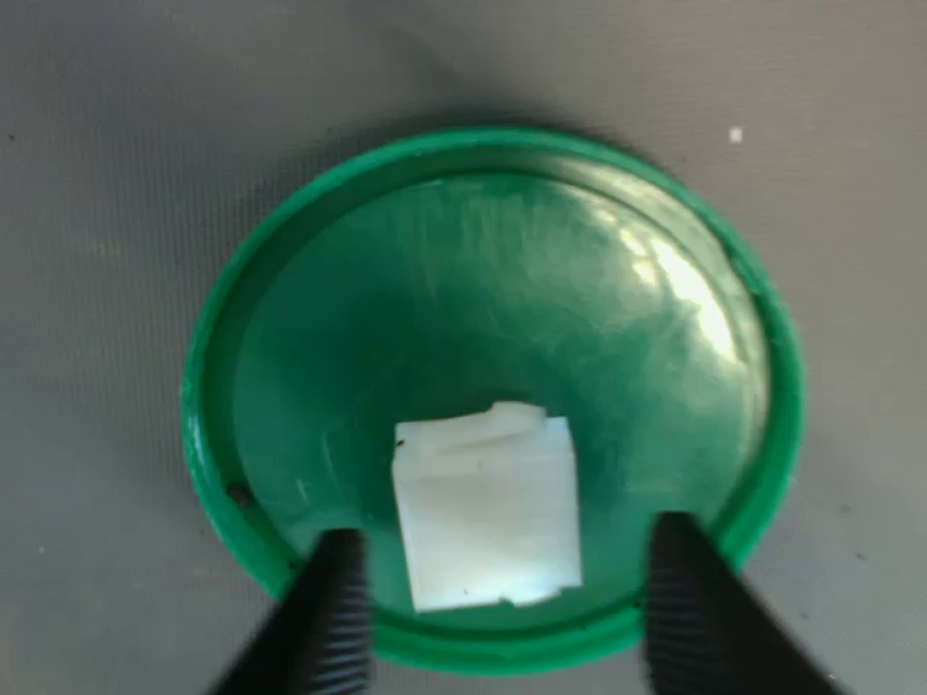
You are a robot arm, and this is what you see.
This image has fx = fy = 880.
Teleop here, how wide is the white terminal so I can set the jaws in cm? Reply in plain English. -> Roughly 2.6 cm.
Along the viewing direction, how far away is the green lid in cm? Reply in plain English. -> That's 12.1 cm.
